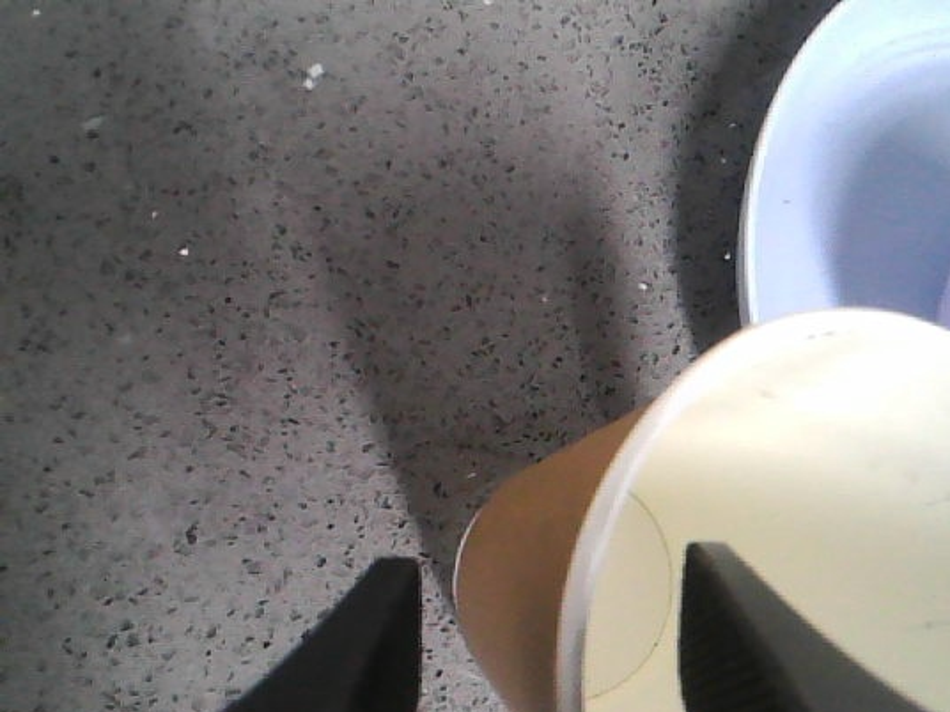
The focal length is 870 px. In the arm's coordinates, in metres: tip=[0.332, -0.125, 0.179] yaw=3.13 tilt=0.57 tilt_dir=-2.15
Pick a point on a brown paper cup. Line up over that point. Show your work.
Brown paper cup: pixel (493, 597)
Where the gripper would land: (552, 603)
Error right in the picture: about 0.004 m
Error up in the picture: about -0.005 m
Picture right, in the arm's axes = (cos(yaw), sin(yaw)) = (cos(3.13), sin(3.13)) = (-1.000, 0.012)
Picture up, in the arm's axes = (-sin(yaw), cos(yaw)) = (-0.012, -1.000)
Move = error right * picture right + error up * picture up = 0.004 * (-1.000, 0.012) + (-0.005) * (-0.012, -1.000) = (-0.004, 0.005) m
Goal = tip + move = (0.332, -0.125) + (-0.004, 0.005) = (0.328, -0.120) m
Distance to move = sqrt((-0.004)^2 + 0.005^2) = 0.006 m
Lined up before moving (within 0.02 m)? 0.006 < 0.02, so yes
